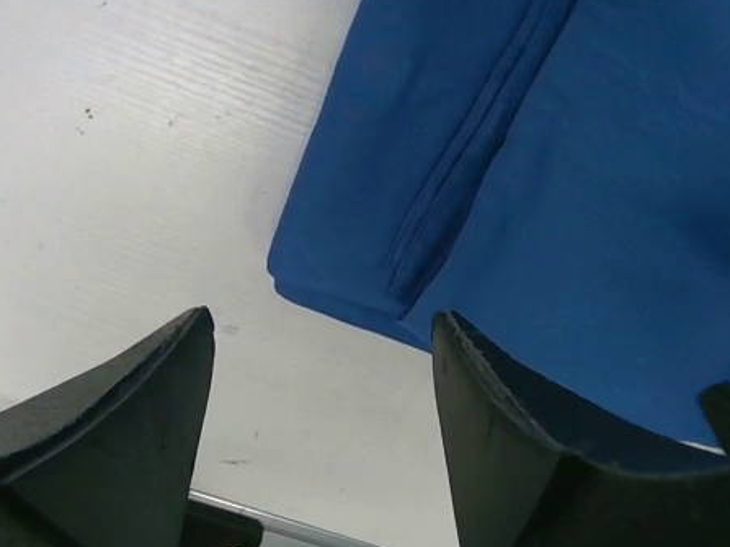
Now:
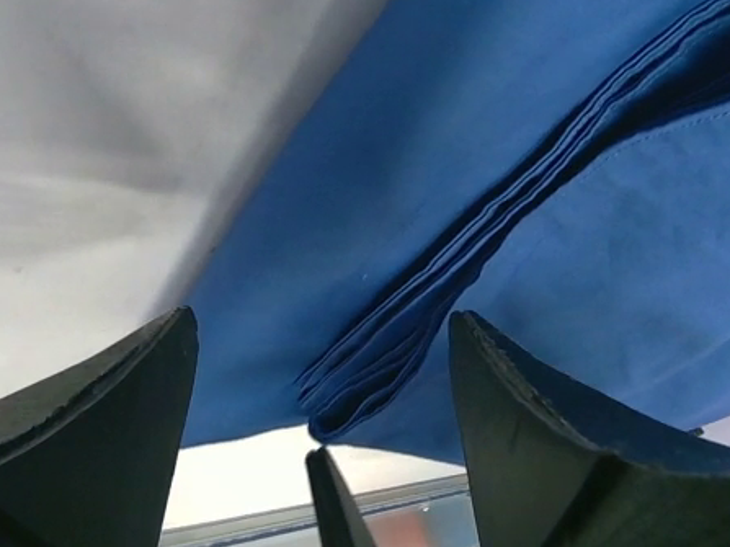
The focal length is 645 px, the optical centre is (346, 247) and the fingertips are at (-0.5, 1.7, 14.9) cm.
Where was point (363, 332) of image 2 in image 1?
[425, 201]
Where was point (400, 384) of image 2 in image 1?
[445, 260]
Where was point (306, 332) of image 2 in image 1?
[385, 198]
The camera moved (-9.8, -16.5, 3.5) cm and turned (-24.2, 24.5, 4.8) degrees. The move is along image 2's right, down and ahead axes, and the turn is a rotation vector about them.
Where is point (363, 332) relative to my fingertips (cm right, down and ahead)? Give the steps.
Match in image 1: (425, 201)
Lens distortion: small
Without the rotation = (425, 201) rotated by (24.2, -24.5, -4.8) degrees = (111, -109)
Parallax in y = -109 - 332 = -441 px
Pixels from centre = -109 - 247 = -356 px
Depth = (focal length · move down - pixels from centre · move ahead) / parallax = (645 · (-16.5) - (-356) · 3.5) / (-441) = (-10642.5 - (-1246)) / (-441) = -9396.5 / (-441) = 21.3 cm
Right of the camera = (x - centre x) · depth / focal length = (363 - 346) · 21.3 / 645 = 0.6 cm
Down from the camera = (y - centre y) · depth / focal length = (332 - 247) · 21.3 / 645 = 2.8 cm
Offset = (right, down, depth) - fingertips = (0.6, 2.8, 21.3) - (-0.5, 1.7, 14.9) = (1.1, 1.1, 6.4) cm
Between the fingers? no
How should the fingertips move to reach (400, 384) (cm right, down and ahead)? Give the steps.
Match in image 1: (445, 260)
Lens distortion: small
Without the rotation = (445, 260) rotated by (24.2, -24.5, -4.8) degrees = (144, -33)
Parallax in y = -33 - 384 = -417 px
Pixels from centre = -33 - 247 = -280 px
Depth = (focal length · move down - pixels from centre · move ahead) / parallax = (645 · (-16.5) - (-280) · 3.5) / (-417) = (-10642.5 - (-980)) / (-417) = -9662.5 / (-417) = 23.2 cm
Right of the camera = (x - centre x) · depth / focal length = (400 - 346) · 23.2 / 645 = 1.9 cm
Down from the camera = (y - centre y) · depth / focal length = (384 - 247) · 23.2 / 645 = 4.9 cm
Offset = (right, down, depth) - fingertips = (1.9, 4.9, 23.2) - (-0.5, 1.7, 14.9) = (2.4, 3.2, 8.3) cm
Between the fingers? no
